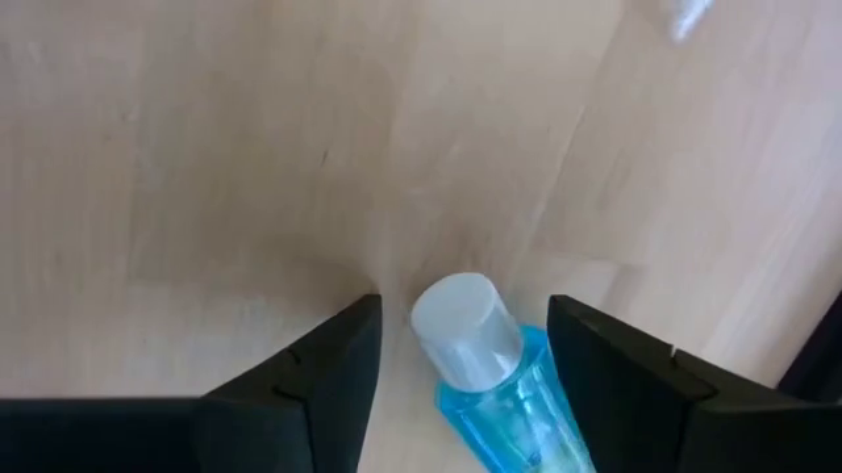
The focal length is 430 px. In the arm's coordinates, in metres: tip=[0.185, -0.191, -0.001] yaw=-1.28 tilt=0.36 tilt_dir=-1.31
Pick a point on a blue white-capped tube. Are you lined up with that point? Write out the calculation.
Blue white-capped tube: at (486, 361)
Going straight down, the gripper lands at: (463, 310)
Gap right in the picture ≈ 0.001 m
Gap up in the picture ≈ -0.008 m
Picture right, in the arm's axes = (cos(yaw), sin(yaw)) = (cos(-1.28), sin(-1.28)) = (0.287, -0.958)
Picture up, in the arm's axes = (-sin(yaw), cos(yaw)) = (0.958, 0.287)
Move = gap right × picture right + gap up × picture up = 0.001 × (0.287, -0.958) + (-0.008) × (0.958, 0.287) = (-0.007, -0.003) m
Target = tip + move = (0.185, -0.191) + (-0.007, -0.003) = (0.178, -0.194) m
Length of the move = √((-0.007)² + (-0.003)²) = 0.008 m
Lined up (within 0.02 m)? 0.008 < 0.02, so yes
